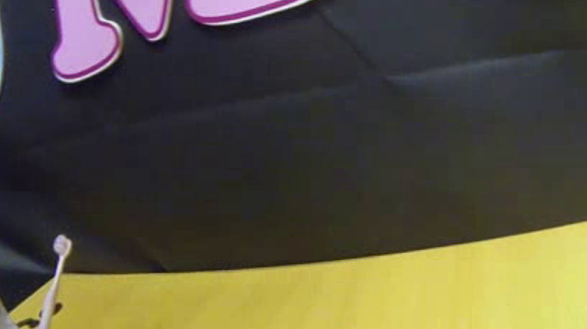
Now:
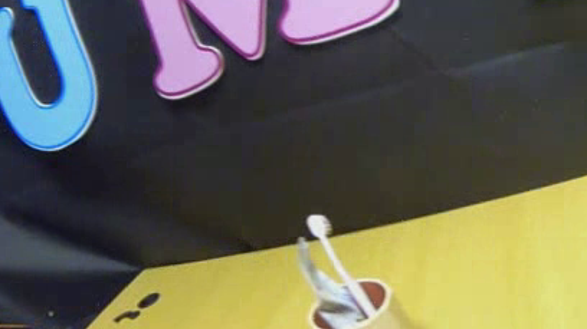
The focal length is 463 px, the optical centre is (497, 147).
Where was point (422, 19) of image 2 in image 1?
[367, 4]
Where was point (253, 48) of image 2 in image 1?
[156, 26]
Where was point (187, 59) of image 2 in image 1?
[86, 35]
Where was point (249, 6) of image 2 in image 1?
out of view
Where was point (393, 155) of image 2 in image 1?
[317, 181]
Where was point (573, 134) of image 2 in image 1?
[551, 171]
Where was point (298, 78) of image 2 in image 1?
[208, 69]
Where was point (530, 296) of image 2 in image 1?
out of view
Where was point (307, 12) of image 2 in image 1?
out of view
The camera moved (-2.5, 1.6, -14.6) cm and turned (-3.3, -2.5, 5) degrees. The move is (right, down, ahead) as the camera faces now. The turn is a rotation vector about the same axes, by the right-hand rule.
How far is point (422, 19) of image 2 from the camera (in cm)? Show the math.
Same point in image 1: (367, 4)
Lens distortion: too large to triangulate
Depth by eye ≈ 52.6 cm
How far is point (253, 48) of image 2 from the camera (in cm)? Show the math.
Same point in image 1: (156, 26)
Lens distortion: too large to triangulate
Depth by eye ≈ 50.7 cm
